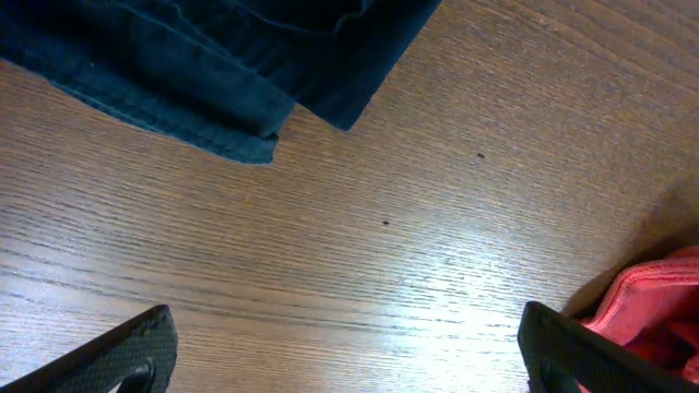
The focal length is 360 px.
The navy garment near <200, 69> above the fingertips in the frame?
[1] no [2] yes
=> 2
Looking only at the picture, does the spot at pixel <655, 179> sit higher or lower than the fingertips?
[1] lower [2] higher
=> 2
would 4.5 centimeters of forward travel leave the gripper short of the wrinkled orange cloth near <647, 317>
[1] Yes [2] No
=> 1
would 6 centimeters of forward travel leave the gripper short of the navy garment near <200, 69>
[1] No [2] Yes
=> 1
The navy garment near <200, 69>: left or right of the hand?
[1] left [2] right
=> 1
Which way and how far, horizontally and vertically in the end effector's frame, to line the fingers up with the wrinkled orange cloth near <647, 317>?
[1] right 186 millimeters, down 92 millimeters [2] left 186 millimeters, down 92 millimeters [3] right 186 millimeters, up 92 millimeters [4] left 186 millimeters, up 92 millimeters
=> 1
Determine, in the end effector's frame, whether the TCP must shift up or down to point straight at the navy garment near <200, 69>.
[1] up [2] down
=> 1
